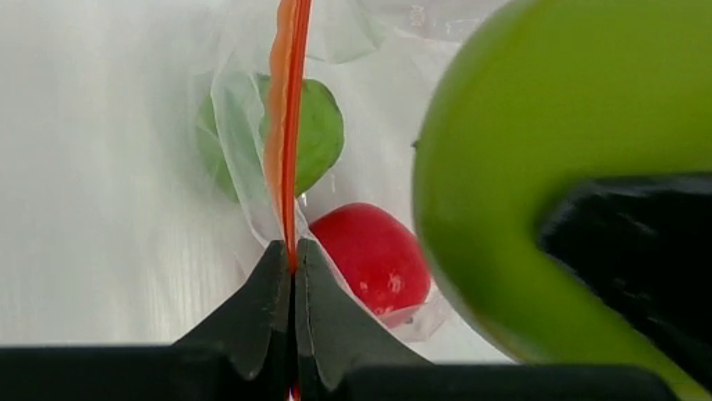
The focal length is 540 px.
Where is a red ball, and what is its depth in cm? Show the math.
Position in the image: (373, 257)
Endpoints: (344, 205), (411, 305)
Apparent span = sqrt((411 - 344)**2 + (305 - 205)**2) = 120 px
True span ~ 6.7 cm
Depth = focal length * true span / apparent span = 540 * 6.7 / 120 = 30.1 cm
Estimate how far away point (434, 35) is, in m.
0.421
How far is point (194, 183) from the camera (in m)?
0.310
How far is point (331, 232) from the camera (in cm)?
30.1
